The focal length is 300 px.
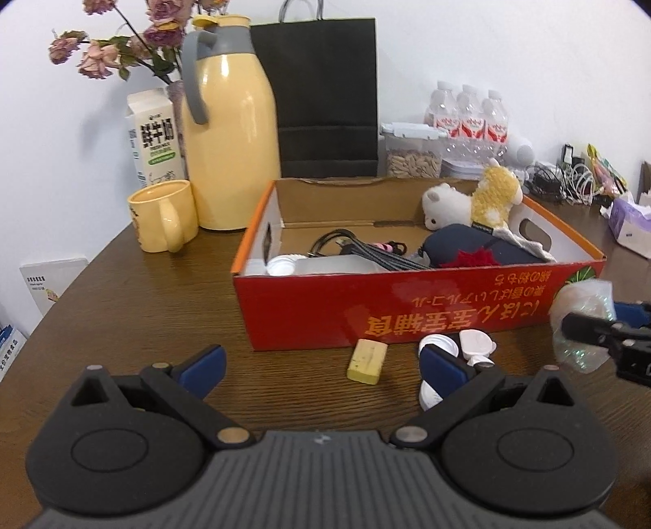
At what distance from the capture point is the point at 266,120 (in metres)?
0.38

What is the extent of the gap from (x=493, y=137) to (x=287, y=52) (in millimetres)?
456

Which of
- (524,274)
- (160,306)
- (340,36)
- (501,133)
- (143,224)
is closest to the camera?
(524,274)

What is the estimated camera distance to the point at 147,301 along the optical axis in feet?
0.94

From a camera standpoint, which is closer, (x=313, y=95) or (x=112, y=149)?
(x=313, y=95)

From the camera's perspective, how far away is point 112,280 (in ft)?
1.06

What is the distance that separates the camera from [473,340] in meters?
0.21

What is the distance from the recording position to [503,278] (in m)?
0.19

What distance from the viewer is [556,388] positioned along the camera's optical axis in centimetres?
7.0

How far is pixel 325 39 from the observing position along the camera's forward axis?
40.1 cm

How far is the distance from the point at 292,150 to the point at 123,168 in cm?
44.5

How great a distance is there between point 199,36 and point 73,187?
0.64m

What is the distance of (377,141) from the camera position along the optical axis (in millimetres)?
494

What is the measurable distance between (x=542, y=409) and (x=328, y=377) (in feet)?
0.54

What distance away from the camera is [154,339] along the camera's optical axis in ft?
0.79

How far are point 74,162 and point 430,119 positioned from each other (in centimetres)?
88.7

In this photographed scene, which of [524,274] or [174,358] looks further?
[174,358]

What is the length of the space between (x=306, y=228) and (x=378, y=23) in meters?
0.47

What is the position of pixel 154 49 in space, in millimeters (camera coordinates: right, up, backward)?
(-304, 400, -371)

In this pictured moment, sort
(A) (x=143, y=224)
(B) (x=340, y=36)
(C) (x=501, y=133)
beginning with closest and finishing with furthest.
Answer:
1. (A) (x=143, y=224)
2. (B) (x=340, y=36)
3. (C) (x=501, y=133)

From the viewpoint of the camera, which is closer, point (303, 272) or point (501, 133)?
point (303, 272)

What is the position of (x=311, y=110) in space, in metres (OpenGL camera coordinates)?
(-0.021, 0.277, -0.472)

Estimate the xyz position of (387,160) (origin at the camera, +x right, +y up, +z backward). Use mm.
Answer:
(115, 200, -513)
